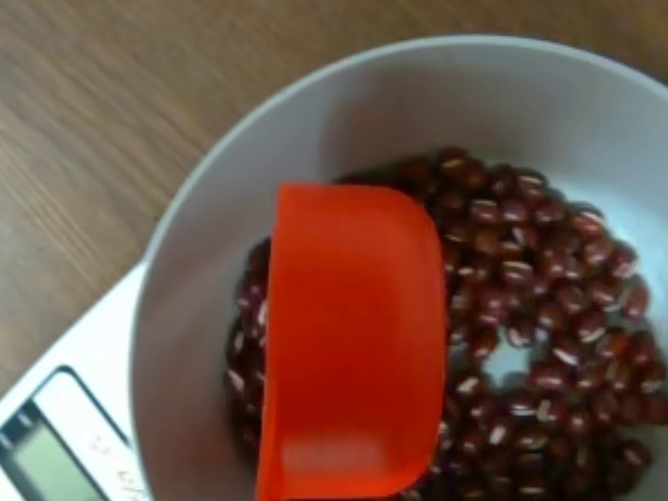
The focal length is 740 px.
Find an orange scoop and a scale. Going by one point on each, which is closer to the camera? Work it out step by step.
Orange scoop: at (357, 276), depth ~ 12.0 cm
Scale: at (50, 493), depth ~ 21.9 cm
Comparison: 12.0 < 21.9
Answer: orange scoop
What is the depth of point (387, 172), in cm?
16.4
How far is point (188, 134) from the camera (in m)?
0.229
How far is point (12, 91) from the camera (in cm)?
24.3
